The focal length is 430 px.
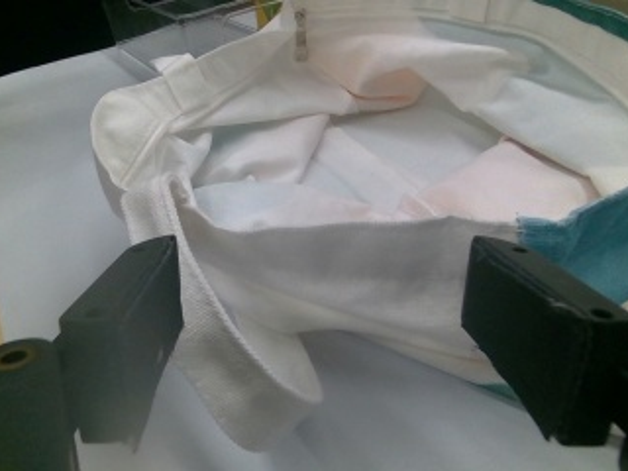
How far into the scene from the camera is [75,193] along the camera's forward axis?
0.955 ft

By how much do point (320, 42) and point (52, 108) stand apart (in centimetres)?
27.7

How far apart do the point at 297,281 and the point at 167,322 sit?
0.247ft

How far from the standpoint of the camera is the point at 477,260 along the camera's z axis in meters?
0.096

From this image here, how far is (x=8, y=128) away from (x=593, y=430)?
46.7 centimetres

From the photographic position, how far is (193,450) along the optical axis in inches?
6.14

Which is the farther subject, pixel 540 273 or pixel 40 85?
pixel 40 85

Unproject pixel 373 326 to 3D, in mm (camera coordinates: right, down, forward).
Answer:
(22, 34, 161)

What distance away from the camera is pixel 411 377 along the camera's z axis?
0.577 ft

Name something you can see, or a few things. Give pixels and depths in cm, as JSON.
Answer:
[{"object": "white cloth bag", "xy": [379, 148], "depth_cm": 30.6}]

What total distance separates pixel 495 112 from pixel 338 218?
0.131 meters

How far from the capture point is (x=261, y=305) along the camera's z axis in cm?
17.3

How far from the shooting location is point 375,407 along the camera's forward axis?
16.6 cm

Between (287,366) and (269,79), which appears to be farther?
(269,79)

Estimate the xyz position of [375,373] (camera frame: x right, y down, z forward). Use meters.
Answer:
(0.025, 0.057, 0.177)

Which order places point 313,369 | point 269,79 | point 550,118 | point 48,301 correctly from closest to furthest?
point 313,369
point 48,301
point 550,118
point 269,79

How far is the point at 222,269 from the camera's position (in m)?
0.162

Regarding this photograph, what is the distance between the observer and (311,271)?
152mm
